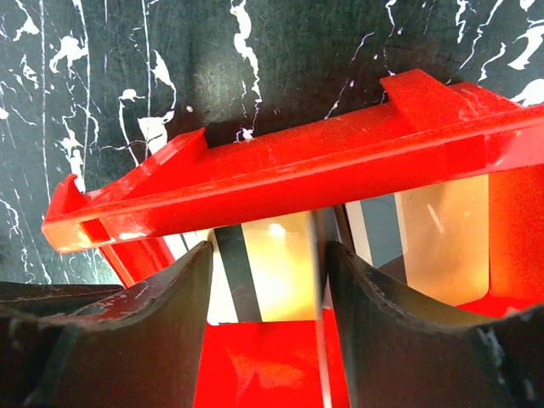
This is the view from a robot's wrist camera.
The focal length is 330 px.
Checking: how far is the spot at pixel (x=357, y=263) from the spot at pixel (x=179, y=23) in millimeters? Leave out the unit.
Answer: 115
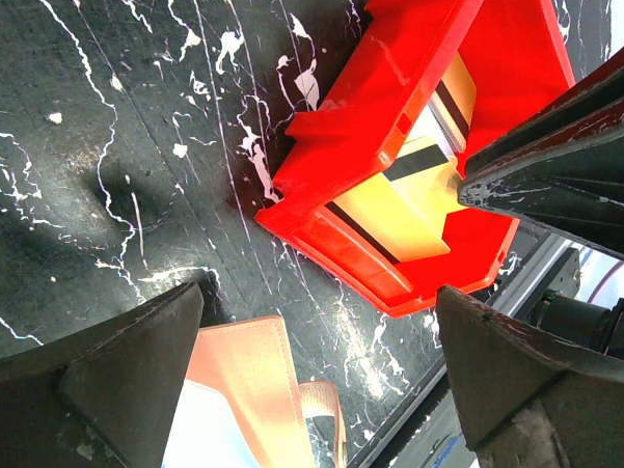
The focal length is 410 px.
Checking: how far is the spot at pixel (x=90, y=310) from the spot at pixel (x=289, y=205) in millimeters? Leave out the unit.
Answer: 97
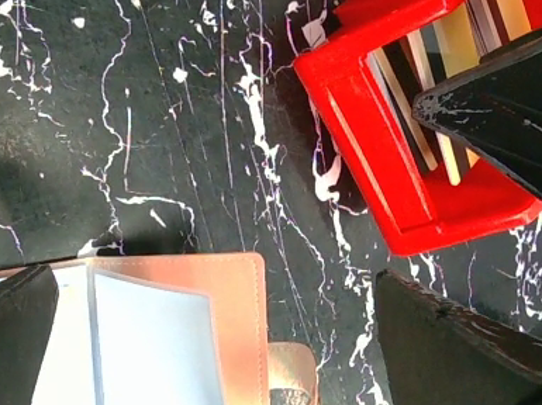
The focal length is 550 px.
Checking: how far is the spot at pixel (x=537, y=89) from the spot at pixel (x=27, y=149) in millimeters? Leave out the unit.
Answer: 198
